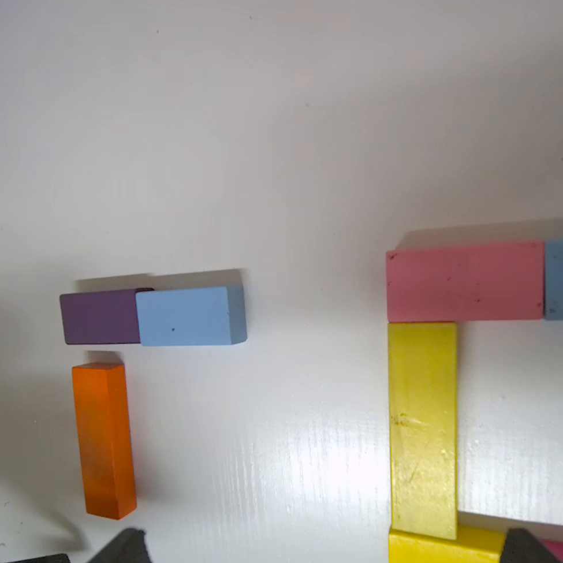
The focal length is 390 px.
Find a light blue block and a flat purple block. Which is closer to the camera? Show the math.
Light blue block: at (190, 316), depth ~ 20.3 cm
Flat purple block: at (100, 317), depth ~ 22.4 cm
Compare the depths: 20.3 < 22.4
Closer: light blue block
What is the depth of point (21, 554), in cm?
28.9
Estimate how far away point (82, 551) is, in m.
0.27
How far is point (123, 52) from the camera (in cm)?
22.0
